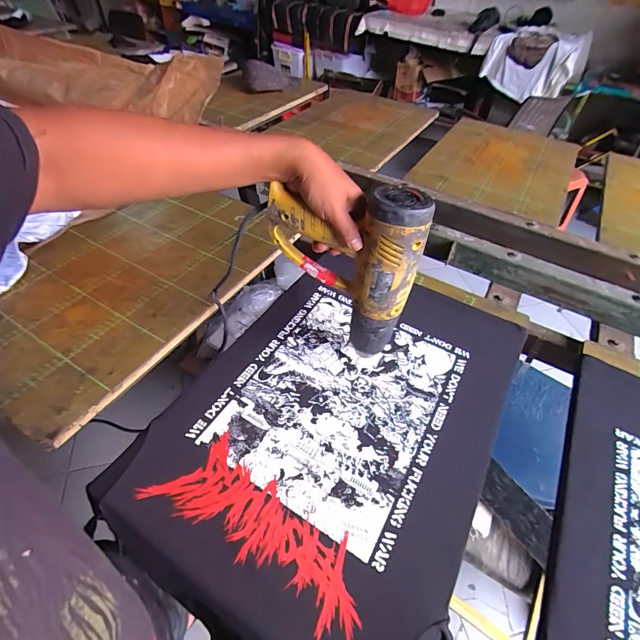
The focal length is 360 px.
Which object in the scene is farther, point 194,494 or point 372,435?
point 372,435

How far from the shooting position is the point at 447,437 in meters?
0.473

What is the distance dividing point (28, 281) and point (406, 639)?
2.499 ft

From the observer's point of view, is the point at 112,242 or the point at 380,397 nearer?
the point at 380,397

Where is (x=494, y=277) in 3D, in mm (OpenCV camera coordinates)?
(345, -83, 704)

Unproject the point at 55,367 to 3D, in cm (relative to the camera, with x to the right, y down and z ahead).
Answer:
(-38.5, 6.8, 51.7)

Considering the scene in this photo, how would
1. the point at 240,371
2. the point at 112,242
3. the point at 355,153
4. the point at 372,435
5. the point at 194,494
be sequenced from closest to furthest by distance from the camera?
the point at 194,494 < the point at 372,435 < the point at 240,371 < the point at 112,242 < the point at 355,153

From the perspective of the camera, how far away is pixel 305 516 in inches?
15.91

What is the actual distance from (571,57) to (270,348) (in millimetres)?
2637

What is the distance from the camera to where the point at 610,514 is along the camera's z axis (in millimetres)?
422

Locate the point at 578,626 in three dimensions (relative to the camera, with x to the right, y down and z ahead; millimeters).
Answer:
(256, 303, 351)

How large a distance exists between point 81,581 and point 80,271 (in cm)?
56.3

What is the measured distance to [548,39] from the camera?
2.057 meters

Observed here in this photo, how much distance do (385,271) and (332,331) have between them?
8.28 inches

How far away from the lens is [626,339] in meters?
0.630

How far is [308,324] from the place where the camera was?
0.596 m

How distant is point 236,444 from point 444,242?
0.542 metres

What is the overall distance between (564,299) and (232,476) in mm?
645

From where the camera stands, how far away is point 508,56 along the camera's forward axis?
2.144 metres

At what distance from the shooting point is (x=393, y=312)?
0.442 meters

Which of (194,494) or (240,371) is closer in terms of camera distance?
(194,494)

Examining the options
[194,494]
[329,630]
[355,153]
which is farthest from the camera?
[355,153]

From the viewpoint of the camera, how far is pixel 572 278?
24.95 inches
